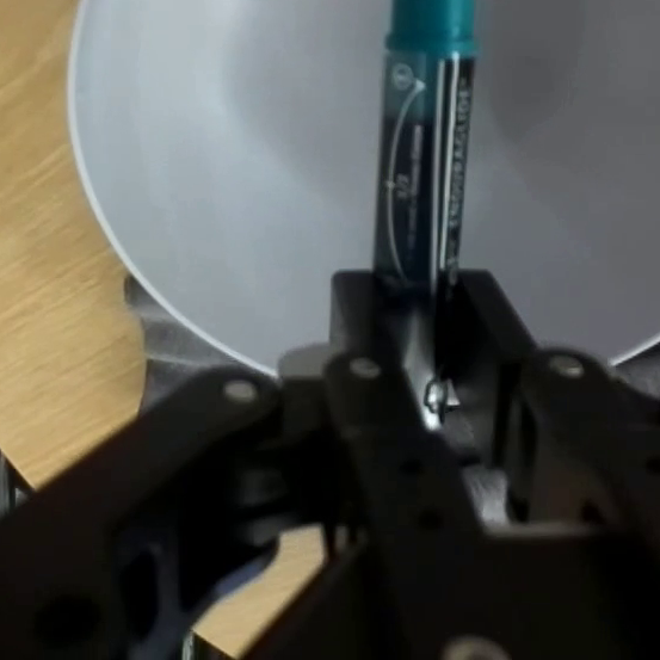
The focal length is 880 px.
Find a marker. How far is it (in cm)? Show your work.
Position in the image: (432, 47)
Endpoints: (379, 173), (464, 178)
Apparent size = √((464 - 379)² + (178 - 173)²) = 85 px
True size ≈ 1.5 cm
Distance from the camera = focal length × true size / apparent size = 880 × 1.5 / 85 = 15.5 cm
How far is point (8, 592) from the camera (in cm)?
8.4
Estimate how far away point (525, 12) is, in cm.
24.4
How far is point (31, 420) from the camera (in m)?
0.376
